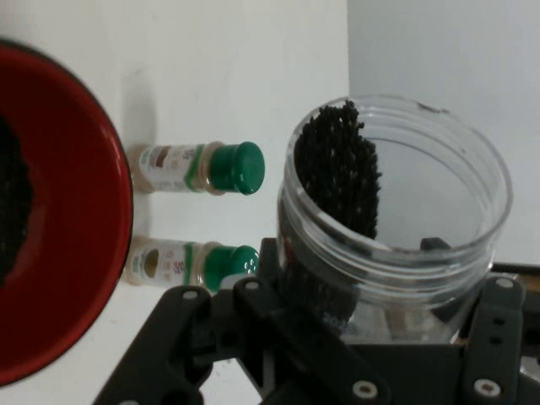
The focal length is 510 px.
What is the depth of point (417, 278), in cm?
13.8
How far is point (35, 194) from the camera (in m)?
0.300
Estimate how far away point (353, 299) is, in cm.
14.4
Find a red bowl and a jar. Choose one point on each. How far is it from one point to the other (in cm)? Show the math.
Red bowl: at (61, 283), depth ≈ 29.0 cm
Jar: at (385, 288), depth ≈ 14.0 cm
Gap in the image plane ≈ 15.1 cm
Depth gap = 29.0 - 14.0 = 15.0 cm
Total distance = √(gap in the image plane² + depth gap²) = √(15.1² + 15.0²) = 21.3 cm
